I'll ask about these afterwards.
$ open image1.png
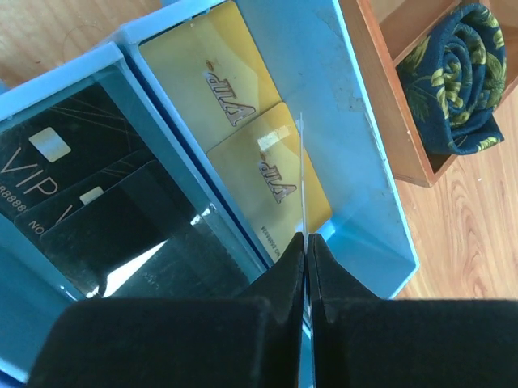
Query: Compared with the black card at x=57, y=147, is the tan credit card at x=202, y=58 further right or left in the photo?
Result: Right
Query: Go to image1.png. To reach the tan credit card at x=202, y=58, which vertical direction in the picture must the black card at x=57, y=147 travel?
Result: Up
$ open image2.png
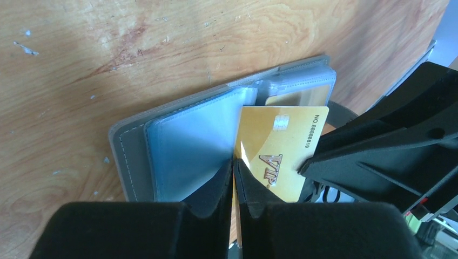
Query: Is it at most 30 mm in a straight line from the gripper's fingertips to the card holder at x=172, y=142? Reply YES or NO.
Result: NO
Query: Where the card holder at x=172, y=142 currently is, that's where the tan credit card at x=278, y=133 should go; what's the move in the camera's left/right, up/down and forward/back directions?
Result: Left 53 mm, down 4 mm and back 37 mm
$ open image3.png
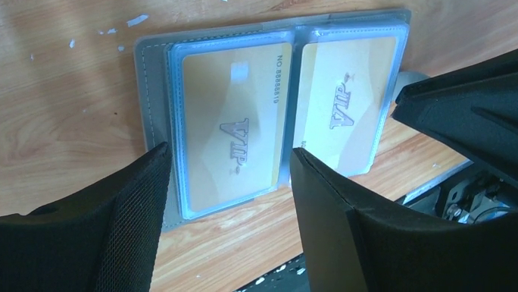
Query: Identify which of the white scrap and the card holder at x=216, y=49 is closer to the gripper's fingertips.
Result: The card holder
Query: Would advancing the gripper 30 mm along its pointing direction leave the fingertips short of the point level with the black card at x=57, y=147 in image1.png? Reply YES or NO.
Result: NO
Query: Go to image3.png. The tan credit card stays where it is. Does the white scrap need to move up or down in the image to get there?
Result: Down
